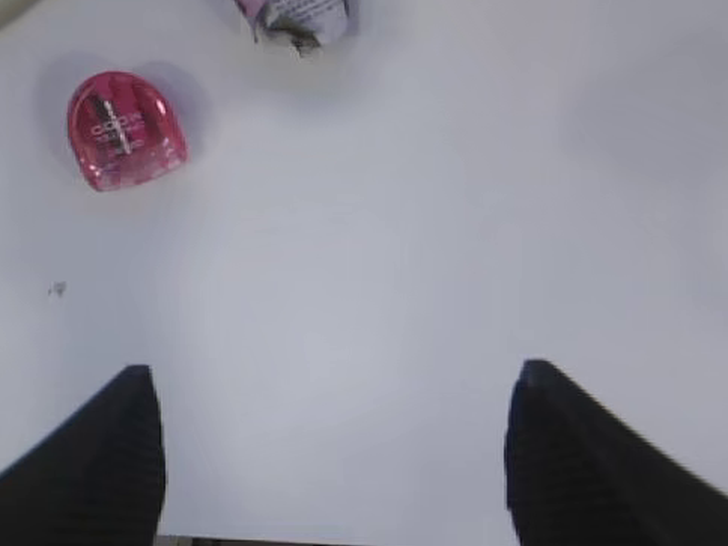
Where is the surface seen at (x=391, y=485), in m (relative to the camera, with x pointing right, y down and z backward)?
(0.012, 0.089, -0.318)

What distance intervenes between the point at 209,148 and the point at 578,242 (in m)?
0.155

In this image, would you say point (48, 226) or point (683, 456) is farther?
point (683, 456)

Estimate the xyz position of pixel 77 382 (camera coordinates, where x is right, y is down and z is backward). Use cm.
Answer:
(-11.2, 4.3, -29.1)

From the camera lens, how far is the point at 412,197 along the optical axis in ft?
0.968

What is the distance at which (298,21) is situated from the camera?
256 mm

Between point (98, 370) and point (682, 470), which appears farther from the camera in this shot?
point (98, 370)

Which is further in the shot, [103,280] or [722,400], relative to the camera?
[722,400]

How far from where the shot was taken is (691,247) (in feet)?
1.037

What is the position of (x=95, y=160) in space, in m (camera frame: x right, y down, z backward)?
(-0.095, -0.040, -0.258)

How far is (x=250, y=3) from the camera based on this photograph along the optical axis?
250mm

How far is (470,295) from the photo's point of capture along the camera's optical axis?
0.306 m

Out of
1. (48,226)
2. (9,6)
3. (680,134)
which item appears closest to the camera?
(9,6)

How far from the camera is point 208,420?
301 millimetres

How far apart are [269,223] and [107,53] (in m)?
0.088

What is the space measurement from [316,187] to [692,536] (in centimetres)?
22.7

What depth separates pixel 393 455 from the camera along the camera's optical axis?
31.6 cm

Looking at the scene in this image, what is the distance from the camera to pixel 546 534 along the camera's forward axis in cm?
10.8

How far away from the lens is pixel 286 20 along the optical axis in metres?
0.255

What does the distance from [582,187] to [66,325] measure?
0.213m

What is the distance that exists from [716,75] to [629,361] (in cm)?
12.3

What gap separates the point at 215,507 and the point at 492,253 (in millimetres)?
154

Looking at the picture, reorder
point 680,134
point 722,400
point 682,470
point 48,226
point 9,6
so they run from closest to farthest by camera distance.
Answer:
point 682,470
point 9,6
point 48,226
point 680,134
point 722,400
